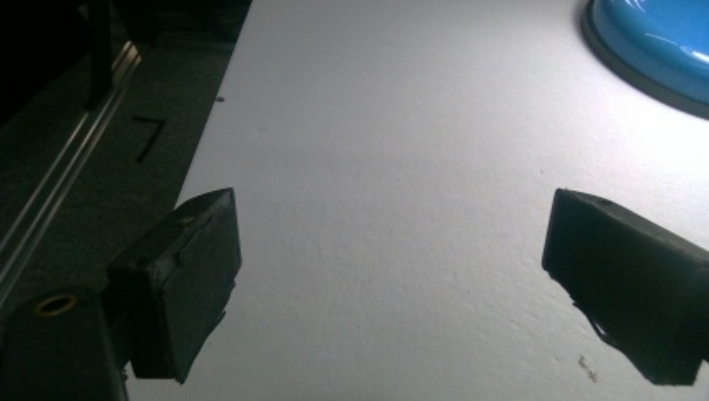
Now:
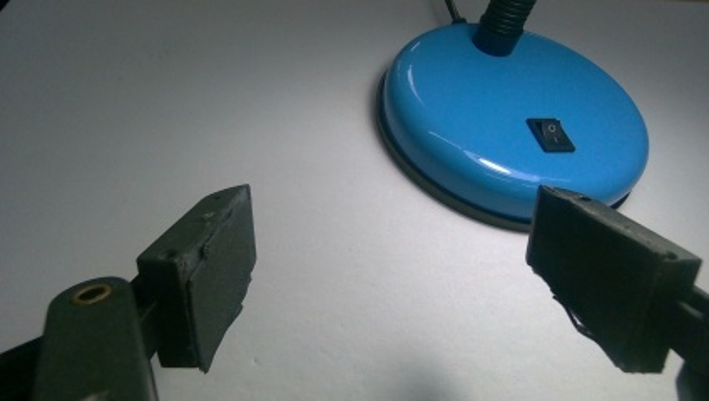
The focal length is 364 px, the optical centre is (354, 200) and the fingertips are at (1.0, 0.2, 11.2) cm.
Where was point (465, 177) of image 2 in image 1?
[688, 74]
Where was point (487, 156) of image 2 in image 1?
[700, 48]
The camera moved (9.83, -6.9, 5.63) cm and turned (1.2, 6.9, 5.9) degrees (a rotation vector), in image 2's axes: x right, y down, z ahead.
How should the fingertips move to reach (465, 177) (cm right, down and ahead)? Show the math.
Same point in image 1: (688, 74)
Lens distortion: small
Corrected for the turn = (688, 74) rotated by (-1.2, -6.9, -5.9) degrees = (601, 65)
Shift in x = 601 - 465 = 136 px
Pixels from centre = 601 - 354 = 247 px
Depth = (focal length * move right - pixels from centre * move ahead) / shift = (364 * 9.83 - 247 * 5.63) / 136 = (3578.12 - 1390.61) / 136 = 2187.51 / 136 = 16.1 cm
Right of the camera = (x - centre x) * depth / focal length = (465 - 354) * 16.1 / 364 = 4.9 cm
Down from the camera = (y - centre y) * depth / focal length = (177 - 200) * 16.1 / 364 = -1.0 cm
Offset = (right, down, depth) - fingertips = (4.9, -1.0, 16.1) - (1.0, 0.2, 11.2) = (3.9, -1.2, 4.9) cm
Would closing now pinch that exact spot? no
